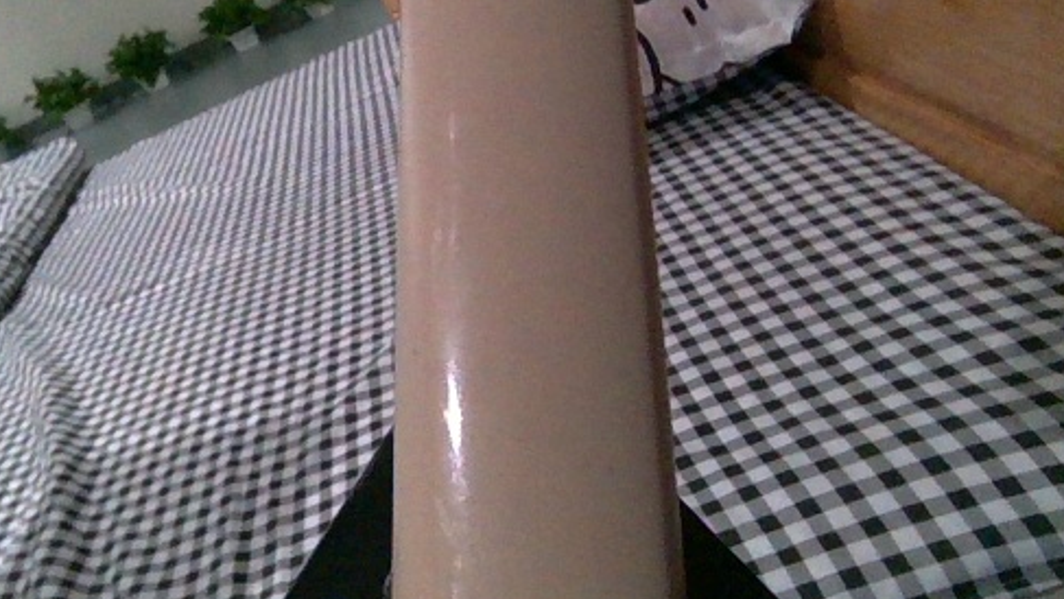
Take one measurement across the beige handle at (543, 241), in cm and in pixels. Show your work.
True size ≈ 2.3 cm
Edge pixels: (398, 246), (651, 238)
Apparent size = √((651 - 398)² + (246 - 238)²) = 253 px
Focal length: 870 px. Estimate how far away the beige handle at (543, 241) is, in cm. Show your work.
Depth = focal length × true size / apparent size = 870 × 2.3 / 253 = 7.9 cm
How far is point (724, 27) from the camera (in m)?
0.792
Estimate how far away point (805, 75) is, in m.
0.825
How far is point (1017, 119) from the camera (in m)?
0.562
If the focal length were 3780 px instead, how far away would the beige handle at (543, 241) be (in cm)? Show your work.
Depth = focal length × true size / apparent size = 3780 × 2.3 / 253 = 34.4 cm
